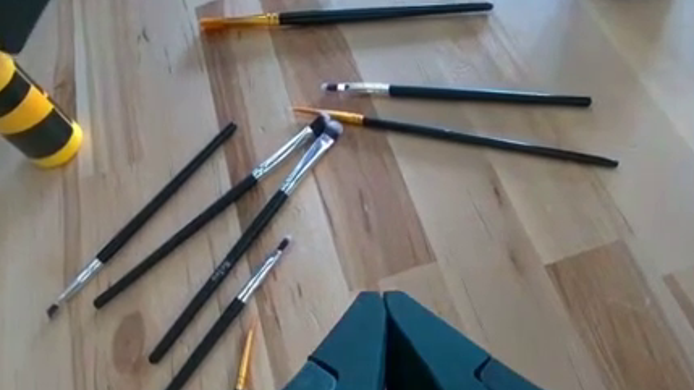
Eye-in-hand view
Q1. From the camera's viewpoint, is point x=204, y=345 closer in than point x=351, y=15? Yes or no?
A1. yes

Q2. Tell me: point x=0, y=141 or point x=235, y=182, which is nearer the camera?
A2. point x=235, y=182

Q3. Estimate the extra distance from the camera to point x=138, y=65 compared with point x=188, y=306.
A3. 0.093m

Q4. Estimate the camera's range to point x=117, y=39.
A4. 0.359m

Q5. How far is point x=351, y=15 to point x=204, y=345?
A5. 0.213m

